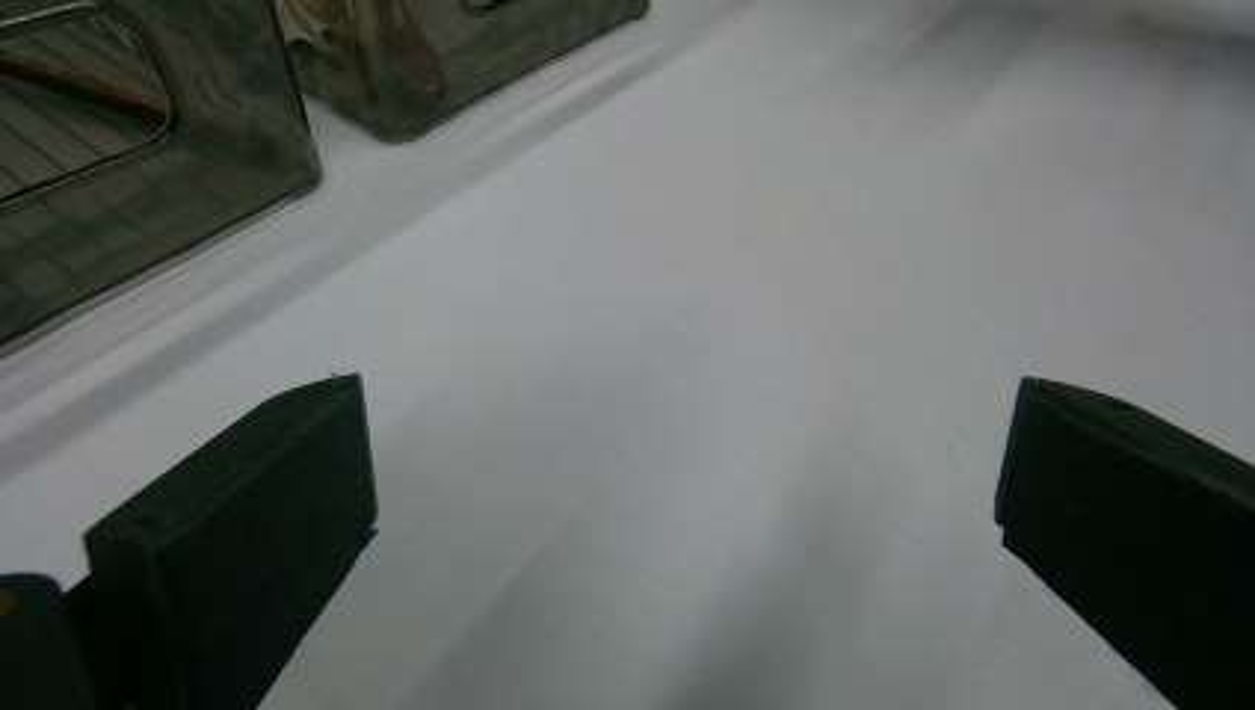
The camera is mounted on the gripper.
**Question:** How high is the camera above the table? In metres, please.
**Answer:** 0.126

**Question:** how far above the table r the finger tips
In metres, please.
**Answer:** 0.035

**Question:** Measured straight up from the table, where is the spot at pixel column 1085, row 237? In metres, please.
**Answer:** 0.000

